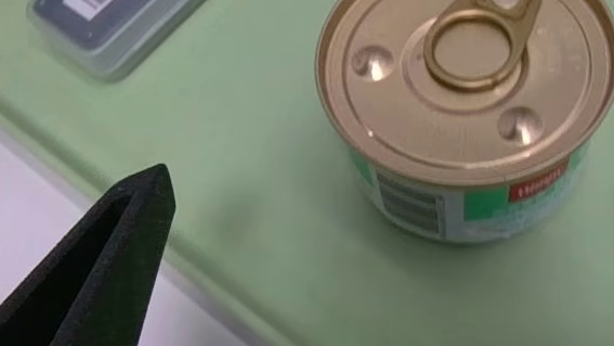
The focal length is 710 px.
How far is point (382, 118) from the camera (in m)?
0.150
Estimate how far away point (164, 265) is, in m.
0.181
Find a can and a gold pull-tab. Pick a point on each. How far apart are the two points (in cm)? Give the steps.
Can: pixel (466, 59), depth ≈ 15.5 cm
Gold pull-tab: pixel (499, 2), depth ≈ 16.0 cm
Offset in the image plane ≈ 1.6 cm
Depth offset = 16.0 - 15.5 = 0.5 cm
Total distance = √(offset in the image plane² + depth offset²) = √(1.6² + 0.5²) = 1.7 cm
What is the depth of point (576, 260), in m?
0.170
